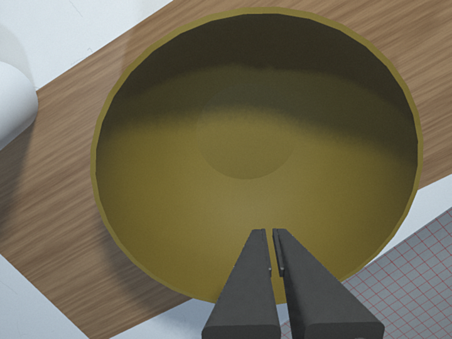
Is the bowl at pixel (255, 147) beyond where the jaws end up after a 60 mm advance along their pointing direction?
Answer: Yes.
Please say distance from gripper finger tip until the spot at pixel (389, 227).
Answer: 117 mm.
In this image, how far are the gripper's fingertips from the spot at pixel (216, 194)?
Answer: 149 mm.
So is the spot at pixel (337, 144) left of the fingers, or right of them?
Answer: Right.
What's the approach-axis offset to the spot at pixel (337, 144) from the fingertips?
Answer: 127 mm.
